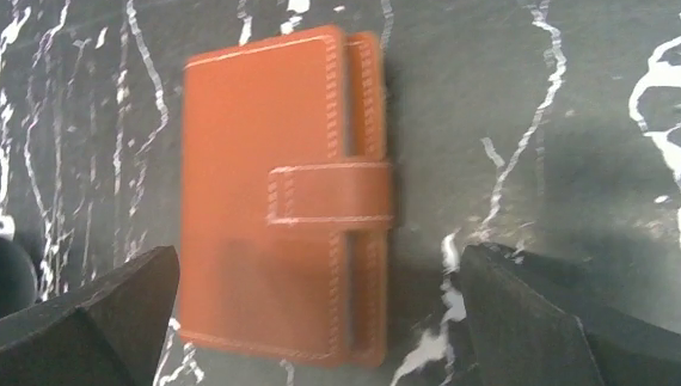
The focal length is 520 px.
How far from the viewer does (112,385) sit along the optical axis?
4.03 inches

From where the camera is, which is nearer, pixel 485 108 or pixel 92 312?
pixel 92 312

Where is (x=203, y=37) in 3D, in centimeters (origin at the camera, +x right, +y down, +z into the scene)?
(-5.5, -6.2, 20.5)

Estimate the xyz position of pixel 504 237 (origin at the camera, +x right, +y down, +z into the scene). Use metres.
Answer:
(0.050, 0.013, 0.158)

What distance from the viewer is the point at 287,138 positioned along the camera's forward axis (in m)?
0.165

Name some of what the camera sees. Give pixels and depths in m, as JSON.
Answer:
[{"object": "card holder", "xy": [283, 191], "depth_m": 0.164}, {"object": "wallet", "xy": [262, 126], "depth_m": 0.170}]

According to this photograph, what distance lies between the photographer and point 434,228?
167mm

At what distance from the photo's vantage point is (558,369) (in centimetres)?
9.0

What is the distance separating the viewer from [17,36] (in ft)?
0.818

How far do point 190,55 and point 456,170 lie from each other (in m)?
0.117

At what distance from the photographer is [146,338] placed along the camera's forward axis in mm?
122

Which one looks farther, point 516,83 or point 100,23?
point 100,23

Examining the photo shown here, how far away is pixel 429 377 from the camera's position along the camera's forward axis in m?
0.165

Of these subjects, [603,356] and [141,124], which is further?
[141,124]

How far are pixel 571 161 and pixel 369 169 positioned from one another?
0.192 feet

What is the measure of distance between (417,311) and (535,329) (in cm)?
7.1

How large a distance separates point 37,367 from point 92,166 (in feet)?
0.549

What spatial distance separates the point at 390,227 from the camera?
160 mm
